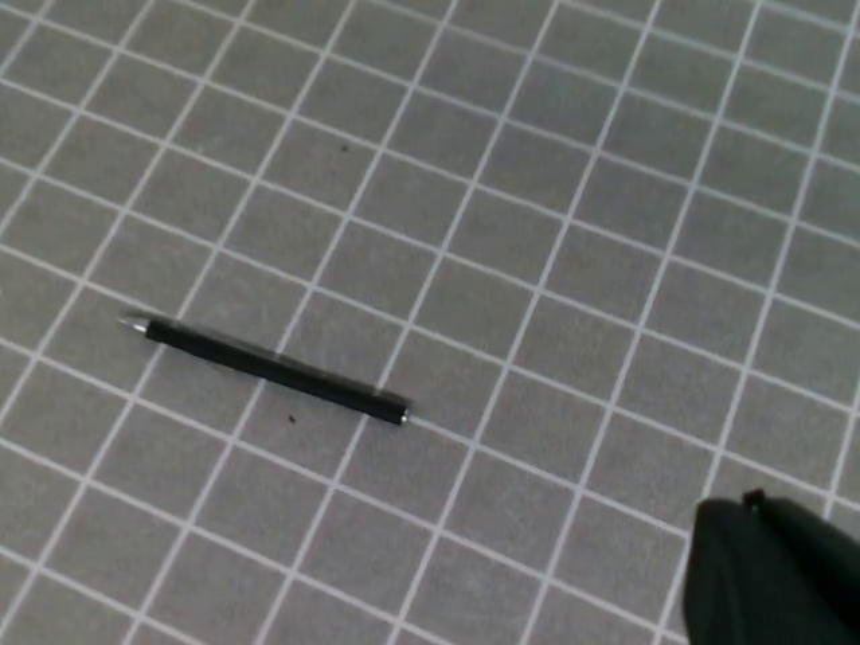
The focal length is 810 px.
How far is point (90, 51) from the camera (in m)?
0.439
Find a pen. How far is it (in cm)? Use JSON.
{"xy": [270, 367], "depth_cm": 36.4}
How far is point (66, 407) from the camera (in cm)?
35.5
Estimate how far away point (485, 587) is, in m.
0.337
